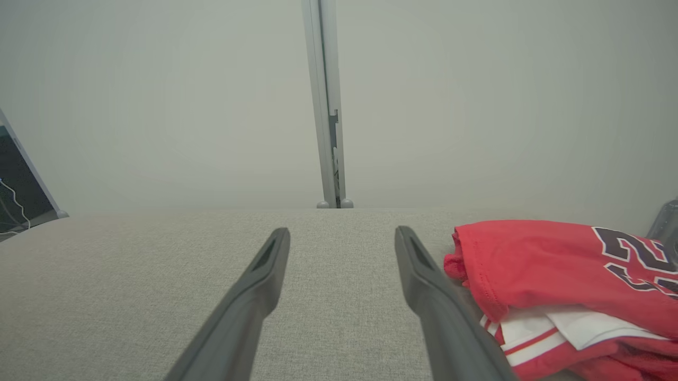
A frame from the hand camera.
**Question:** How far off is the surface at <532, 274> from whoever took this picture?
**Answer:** 0.226 m

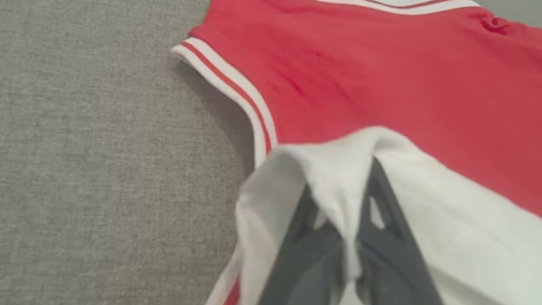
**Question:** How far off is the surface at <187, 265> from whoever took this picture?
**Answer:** 0.149 m

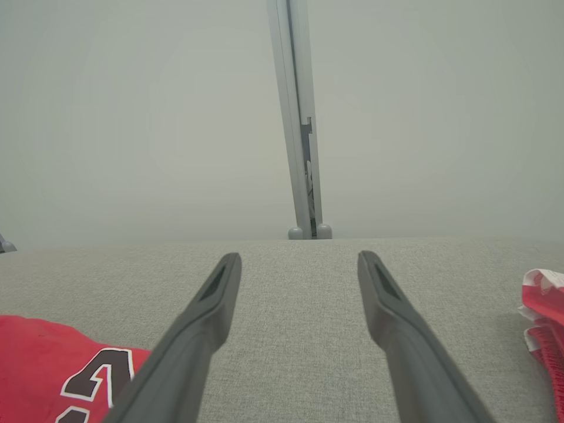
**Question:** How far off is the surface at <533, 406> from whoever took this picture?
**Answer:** 0.179 m

